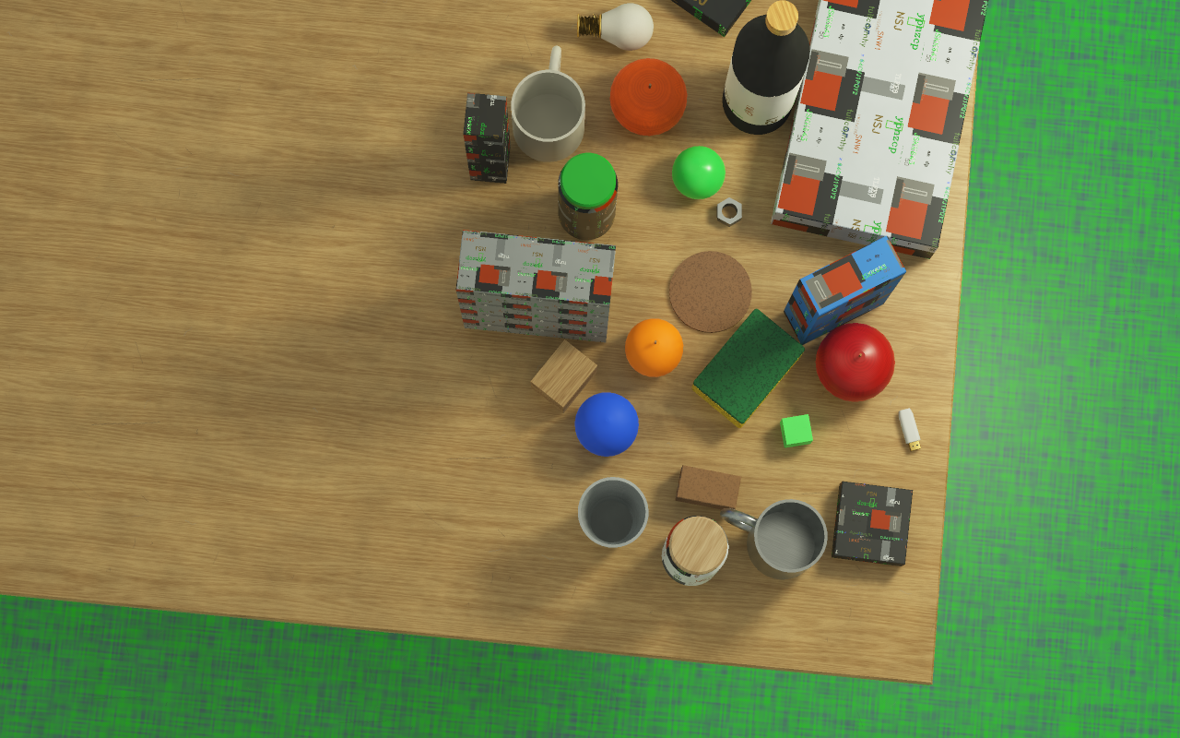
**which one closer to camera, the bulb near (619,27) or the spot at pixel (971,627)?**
Of the bulb near (619,27) and the spot at pixel (971,627), nearest the camera position is the bulb near (619,27).

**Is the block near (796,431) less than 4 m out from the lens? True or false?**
True

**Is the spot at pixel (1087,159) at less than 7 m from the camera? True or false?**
True

